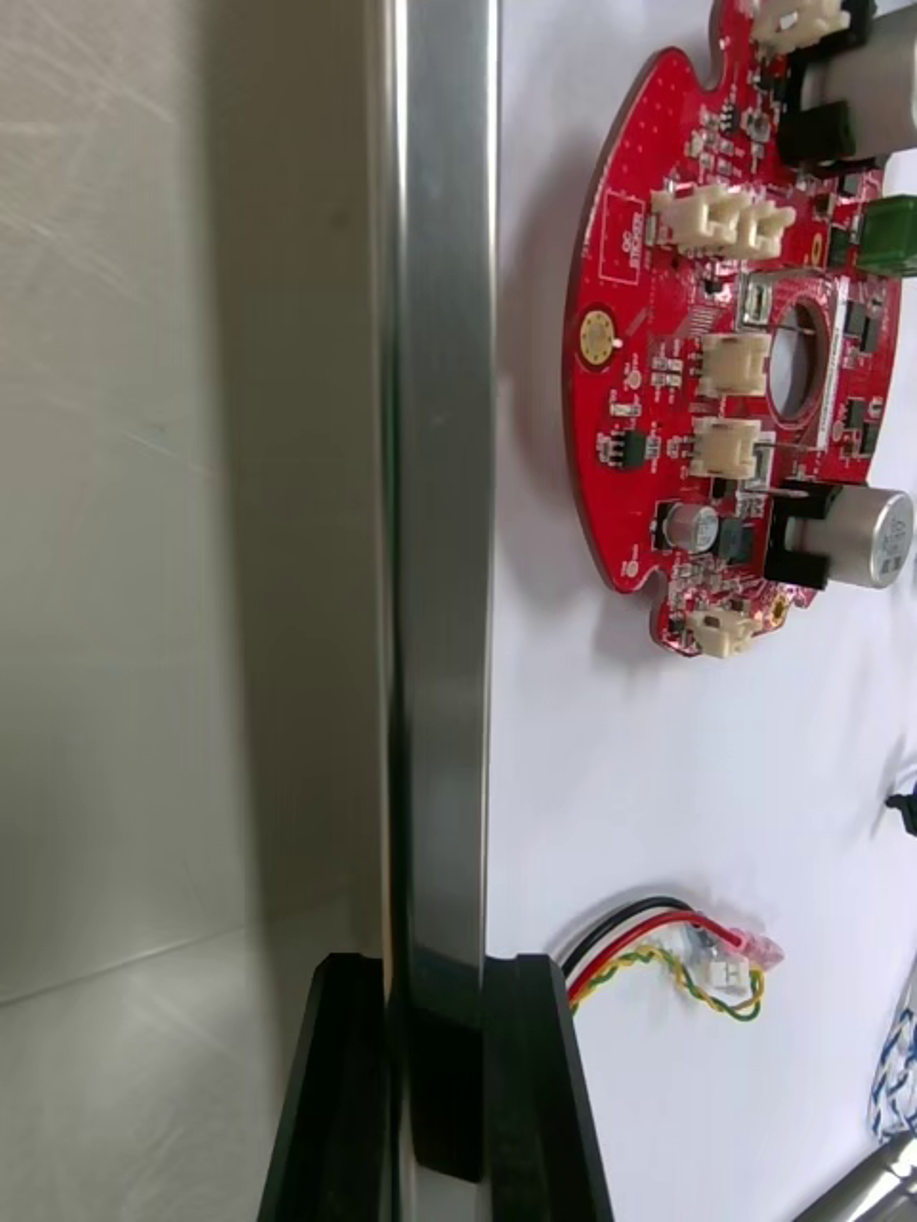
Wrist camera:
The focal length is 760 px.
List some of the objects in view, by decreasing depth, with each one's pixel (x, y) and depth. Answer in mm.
small black plastic part: [854, 409], 152 mm
small black plastic part: [872, 333], 150 mm
small black plastic part: [856, 316], 145 mm
small black plastic part: [782, 564], 139 mm
small black plastic part: [839, 239], 135 mm
silver metal cylinder: [866, 535], 129 mm
small black plastic part: [822, 132], 118 mm
red circuit board: [639, 310], 112 mm

